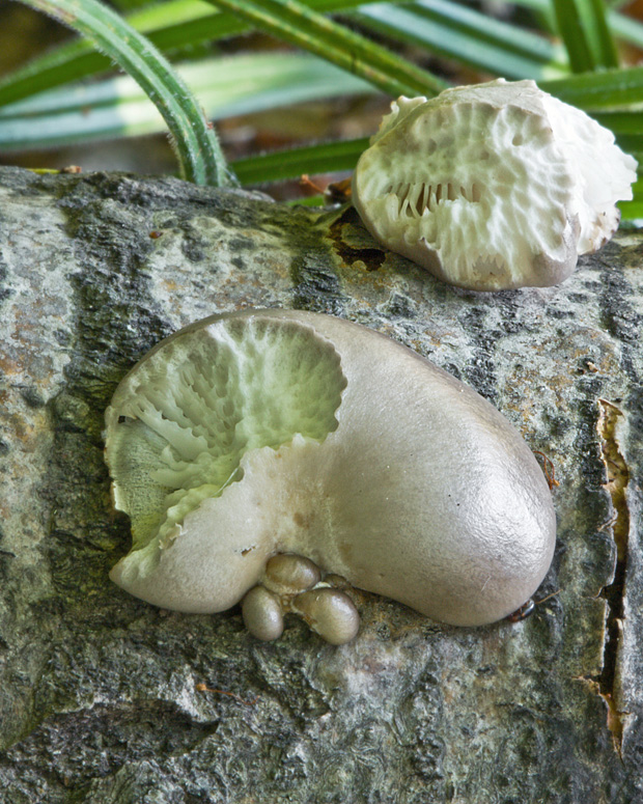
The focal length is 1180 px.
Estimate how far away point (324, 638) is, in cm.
18.6
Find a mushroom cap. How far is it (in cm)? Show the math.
Position in the image: (320, 469)
Opposite edges: (109, 425), (554, 519)
Size in the image = sqrt((554 - 109)**2 + (519 - 425)**2) = 455 px
True size ~ 7.2 cm
Depth = focal length * true size / size in the image = 1180 * 7.2 / 455 = 18.7 cm
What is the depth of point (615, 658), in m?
0.190
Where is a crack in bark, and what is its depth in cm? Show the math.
Position in the image: (620, 567)
Opposite edges: (611, 403), (620, 751)
Size in the image = sqrt((620 - 611)**2 + (751 - 403)**2) = 348 px
True size ~ 5.8 cm
Depth = focal length * true size / size in the image = 1180 * 5.8 / 348 = 19.7 cm
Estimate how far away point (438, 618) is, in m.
0.189
